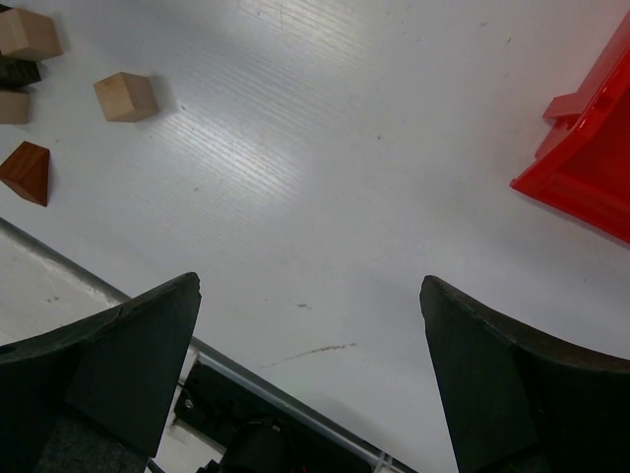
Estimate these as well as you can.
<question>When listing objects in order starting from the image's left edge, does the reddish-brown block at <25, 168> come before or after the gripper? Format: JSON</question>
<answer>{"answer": "before"}</answer>
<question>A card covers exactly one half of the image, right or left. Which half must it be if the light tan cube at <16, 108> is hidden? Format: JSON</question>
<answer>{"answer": "left"}</answer>
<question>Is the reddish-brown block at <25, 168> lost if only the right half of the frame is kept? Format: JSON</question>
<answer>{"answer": "yes"}</answer>
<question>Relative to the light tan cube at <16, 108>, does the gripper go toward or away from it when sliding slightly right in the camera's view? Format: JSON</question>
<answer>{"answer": "away from"}</answer>
